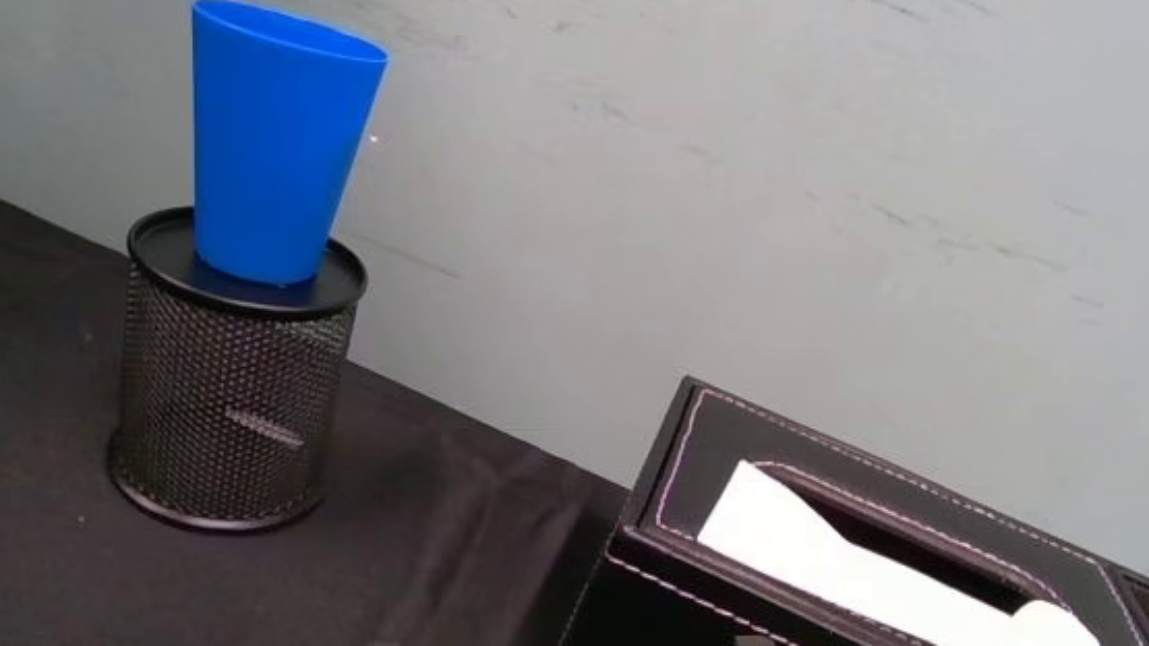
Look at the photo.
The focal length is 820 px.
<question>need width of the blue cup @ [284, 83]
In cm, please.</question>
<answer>5.0</answer>
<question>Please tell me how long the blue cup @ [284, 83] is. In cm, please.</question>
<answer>9.4</answer>
